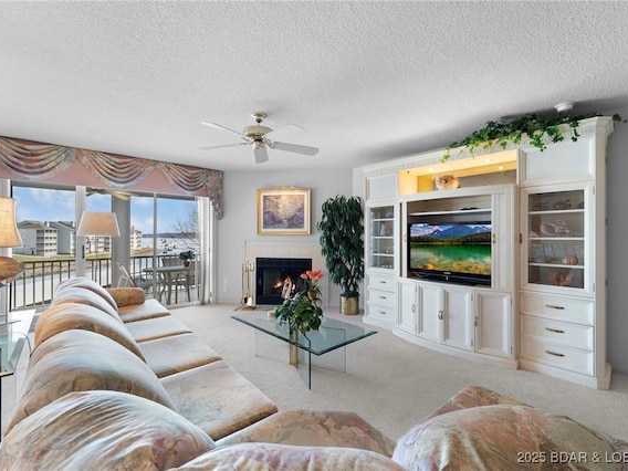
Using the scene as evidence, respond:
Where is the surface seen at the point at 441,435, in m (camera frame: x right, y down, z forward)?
(0.25, 0.38, 0.59)

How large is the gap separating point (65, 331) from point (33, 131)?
3022 mm

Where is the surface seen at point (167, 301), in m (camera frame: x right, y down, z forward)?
(-2.40, 1.08, 5.22)

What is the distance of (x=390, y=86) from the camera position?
7.44 ft

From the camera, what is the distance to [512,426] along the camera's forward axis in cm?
60

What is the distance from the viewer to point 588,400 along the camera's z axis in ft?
7.34

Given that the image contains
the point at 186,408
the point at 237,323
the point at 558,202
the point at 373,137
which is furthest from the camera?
the point at 237,323

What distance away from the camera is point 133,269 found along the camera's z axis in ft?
16.4

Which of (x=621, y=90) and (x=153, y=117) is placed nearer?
(x=621, y=90)

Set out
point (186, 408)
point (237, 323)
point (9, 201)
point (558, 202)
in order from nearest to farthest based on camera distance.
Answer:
1. point (186, 408)
2. point (9, 201)
3. point (558, 202)
4. point (237, 323)

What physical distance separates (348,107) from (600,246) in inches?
92.0

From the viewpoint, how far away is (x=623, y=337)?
2.67m

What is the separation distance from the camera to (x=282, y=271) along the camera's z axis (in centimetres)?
539

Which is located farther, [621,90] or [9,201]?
[621,90]

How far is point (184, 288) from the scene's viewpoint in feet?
17.8

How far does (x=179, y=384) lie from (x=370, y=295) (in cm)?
299

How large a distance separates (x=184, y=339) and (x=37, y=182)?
10.9 feet

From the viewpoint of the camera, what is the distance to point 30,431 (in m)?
0.67

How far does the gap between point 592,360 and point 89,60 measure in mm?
4185

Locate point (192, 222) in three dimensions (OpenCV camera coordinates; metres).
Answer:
(-2.09, -0.22, 5.47)

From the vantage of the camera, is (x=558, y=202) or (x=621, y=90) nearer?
(x=621, y=90)

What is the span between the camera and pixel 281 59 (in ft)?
6.33

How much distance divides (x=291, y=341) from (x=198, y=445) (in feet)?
6.03
